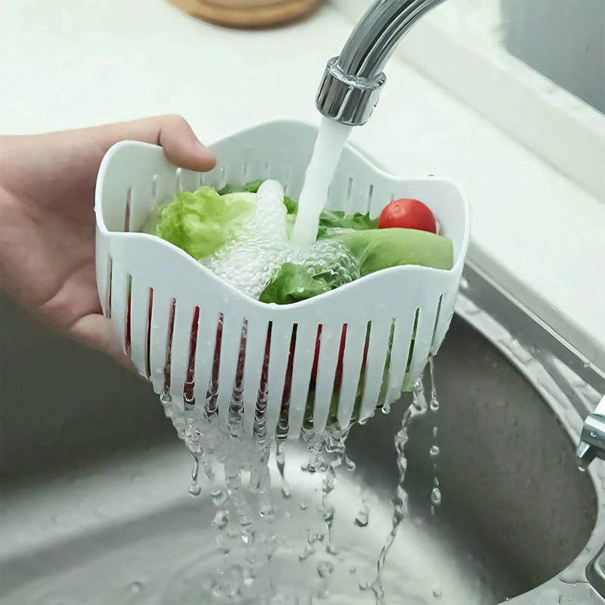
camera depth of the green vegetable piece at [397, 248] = 0.760 m.
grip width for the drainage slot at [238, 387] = 0.005 m.
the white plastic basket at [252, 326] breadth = 0.178 m.
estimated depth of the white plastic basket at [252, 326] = 0.709 m.
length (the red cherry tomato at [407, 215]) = 0.029 m.
